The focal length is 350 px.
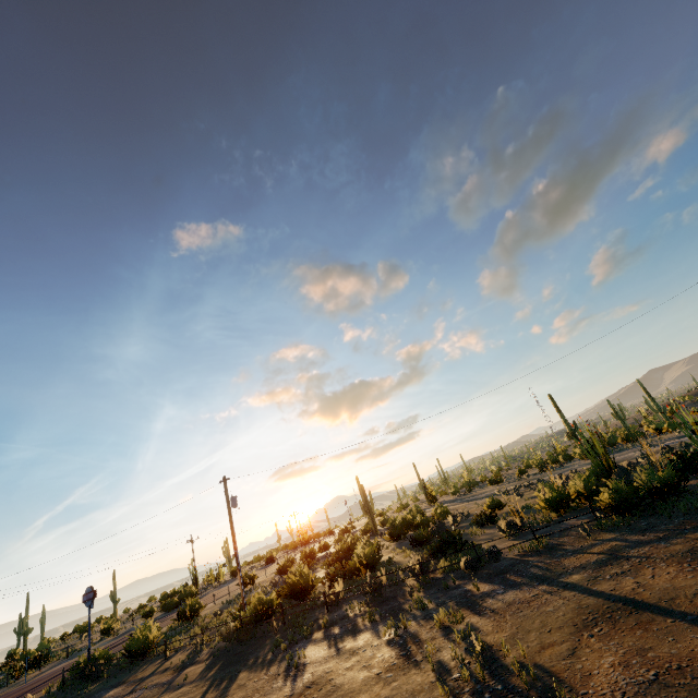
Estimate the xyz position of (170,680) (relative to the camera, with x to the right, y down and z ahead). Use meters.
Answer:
(-7.69, 14.27, 15.05)

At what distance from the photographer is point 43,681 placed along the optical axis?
25281 mm

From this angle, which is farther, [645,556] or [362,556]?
[362,556]

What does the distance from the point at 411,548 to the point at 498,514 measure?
26.0ft

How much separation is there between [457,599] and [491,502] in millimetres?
19236

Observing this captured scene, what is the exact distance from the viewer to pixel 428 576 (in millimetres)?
16641

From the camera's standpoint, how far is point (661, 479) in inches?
598

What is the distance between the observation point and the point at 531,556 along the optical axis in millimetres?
14648

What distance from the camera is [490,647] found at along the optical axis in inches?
333

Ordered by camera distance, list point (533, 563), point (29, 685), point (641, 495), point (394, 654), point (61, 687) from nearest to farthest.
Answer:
point (394, 654) < point (533, 563) < point (641, 495) < point (61, 687) < point (29, 685)

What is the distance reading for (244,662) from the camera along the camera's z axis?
45.9 feet

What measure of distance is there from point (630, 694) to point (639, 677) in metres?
0.41

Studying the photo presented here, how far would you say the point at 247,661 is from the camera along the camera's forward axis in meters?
14.0

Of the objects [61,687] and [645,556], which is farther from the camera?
[61,687]

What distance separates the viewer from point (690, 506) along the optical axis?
13688 millimetres

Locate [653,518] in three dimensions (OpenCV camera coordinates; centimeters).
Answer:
(1212, 674, 1388)

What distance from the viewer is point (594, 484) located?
798 inches

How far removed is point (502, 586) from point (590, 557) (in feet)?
10.4

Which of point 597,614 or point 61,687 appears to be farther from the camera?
point 61,687

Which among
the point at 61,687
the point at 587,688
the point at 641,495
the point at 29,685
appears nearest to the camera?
the point at 587,688

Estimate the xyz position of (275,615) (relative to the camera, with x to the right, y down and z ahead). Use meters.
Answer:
(-4.15, 15.03, 19.67)

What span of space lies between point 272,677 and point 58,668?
34043 millimetres

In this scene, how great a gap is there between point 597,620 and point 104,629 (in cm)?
5456
